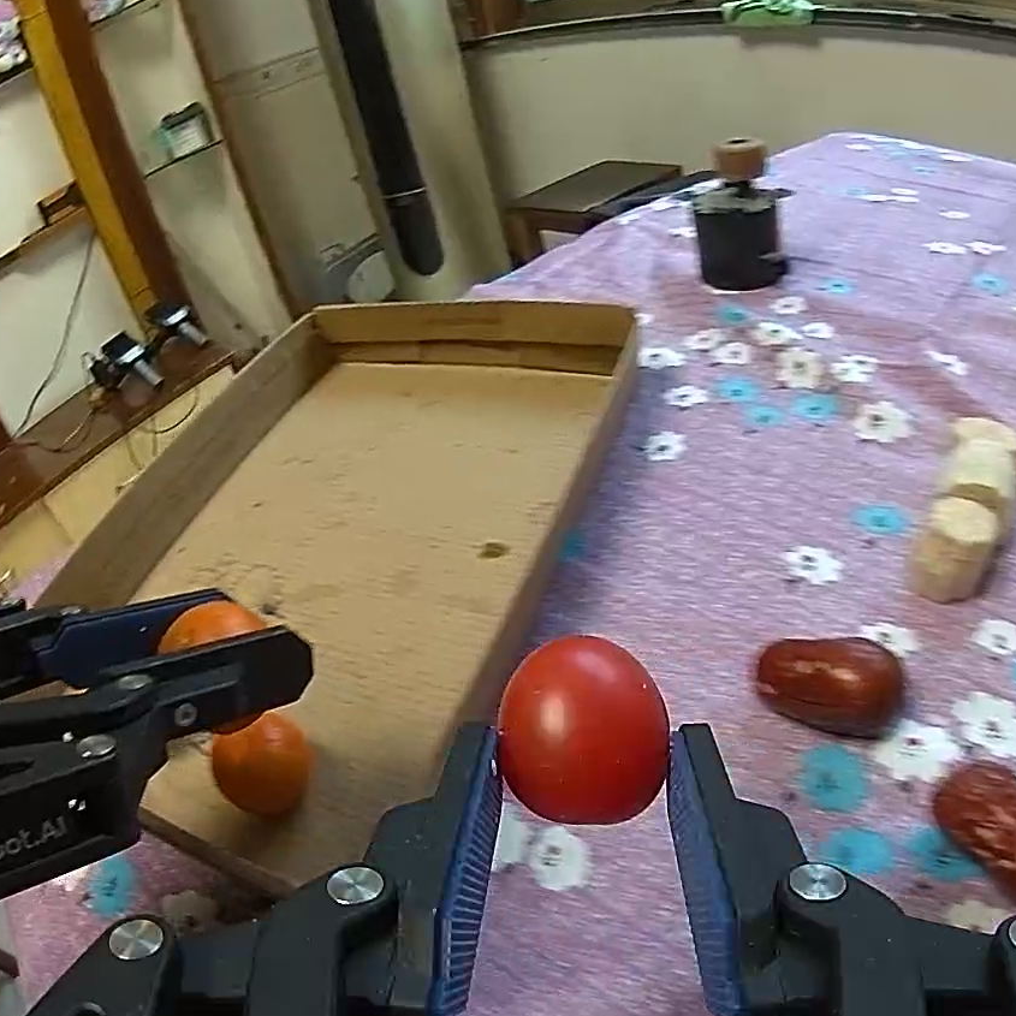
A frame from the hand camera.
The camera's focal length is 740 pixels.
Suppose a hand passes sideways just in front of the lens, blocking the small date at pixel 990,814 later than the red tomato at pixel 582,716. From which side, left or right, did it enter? Left
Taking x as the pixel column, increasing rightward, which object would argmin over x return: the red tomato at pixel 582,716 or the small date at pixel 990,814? The red tomato
